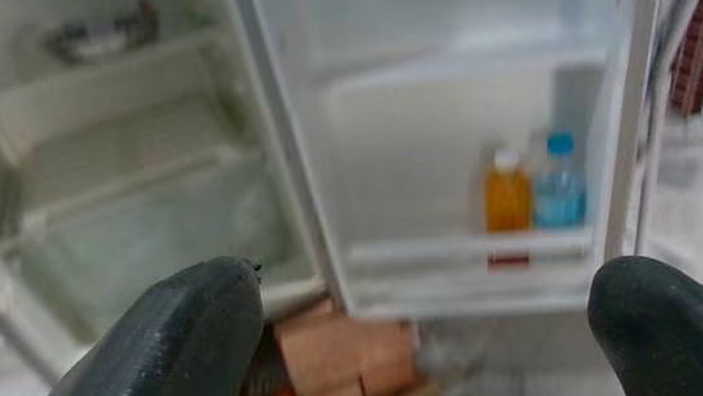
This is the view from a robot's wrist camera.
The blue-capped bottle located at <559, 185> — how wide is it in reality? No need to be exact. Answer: 56 mm
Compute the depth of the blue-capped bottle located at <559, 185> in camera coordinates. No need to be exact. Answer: 655 mm
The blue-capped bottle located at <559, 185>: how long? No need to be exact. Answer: 119 mm
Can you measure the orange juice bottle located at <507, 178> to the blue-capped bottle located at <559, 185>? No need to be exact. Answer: 64 mm
